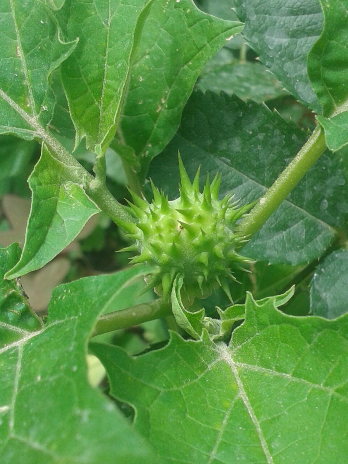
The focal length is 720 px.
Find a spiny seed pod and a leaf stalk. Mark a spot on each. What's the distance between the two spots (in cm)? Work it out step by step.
Spiny seed pod: at (188, 238), depth ≈ 18.9 cm
Leaf stalk: at (284, 183), depth ≈ 20.9 cm
Difference in the image plane ≈ 3.2 cm
Depth difference = 20.9 − 18.9 = 2.0 cm
Total distance = √(difference in the image plane² + depth difference²) = √(3.2² + 2.0²) = 3.8 cm
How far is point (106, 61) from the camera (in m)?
0.21
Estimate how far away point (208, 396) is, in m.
0.18
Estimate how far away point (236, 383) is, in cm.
18.3
